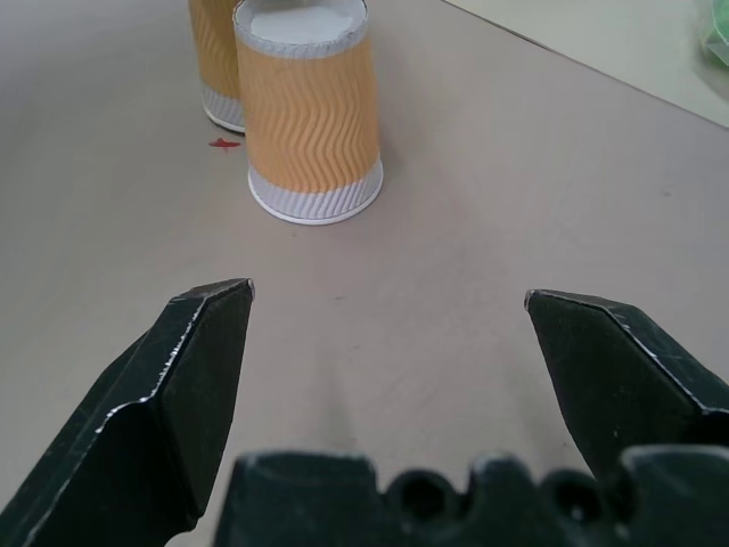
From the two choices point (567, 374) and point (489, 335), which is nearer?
point (567, 374)

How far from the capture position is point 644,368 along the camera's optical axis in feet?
0.219

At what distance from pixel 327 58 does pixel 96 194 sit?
0.155 metres

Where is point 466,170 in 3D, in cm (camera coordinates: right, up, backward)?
(6.2, 5.9, -26.1)

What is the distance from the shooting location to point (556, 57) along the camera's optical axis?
33.4 centimetres

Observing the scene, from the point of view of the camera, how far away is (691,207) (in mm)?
245

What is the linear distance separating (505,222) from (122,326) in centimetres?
19.3

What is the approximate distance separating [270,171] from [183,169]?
7.2 cm

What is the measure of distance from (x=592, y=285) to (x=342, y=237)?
12.4 centimetres

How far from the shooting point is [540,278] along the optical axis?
0.217m

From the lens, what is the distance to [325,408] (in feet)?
0.588

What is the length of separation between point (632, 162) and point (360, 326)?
19.7 centimetres

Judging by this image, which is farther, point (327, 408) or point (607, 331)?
point (327, 408)

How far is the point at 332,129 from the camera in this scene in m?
0.195

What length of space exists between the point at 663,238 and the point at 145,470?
0.257 meters

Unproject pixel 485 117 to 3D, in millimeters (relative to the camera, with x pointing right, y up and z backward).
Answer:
(82, 99, -289)

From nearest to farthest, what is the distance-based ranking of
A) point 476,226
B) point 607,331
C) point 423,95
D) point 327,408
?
point 607,331 → point 327,408 → point 476,226 → point 423,95

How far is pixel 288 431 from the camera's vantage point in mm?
174

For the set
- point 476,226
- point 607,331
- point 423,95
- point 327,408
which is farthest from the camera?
point 423,95

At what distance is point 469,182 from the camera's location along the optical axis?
0.254 m

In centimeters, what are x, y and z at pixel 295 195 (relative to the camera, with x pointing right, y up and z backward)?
(-3.1, 3.8, -22.1)

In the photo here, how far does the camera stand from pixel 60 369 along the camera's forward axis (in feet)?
0.612

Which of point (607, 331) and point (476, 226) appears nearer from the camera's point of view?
point (607, 331)
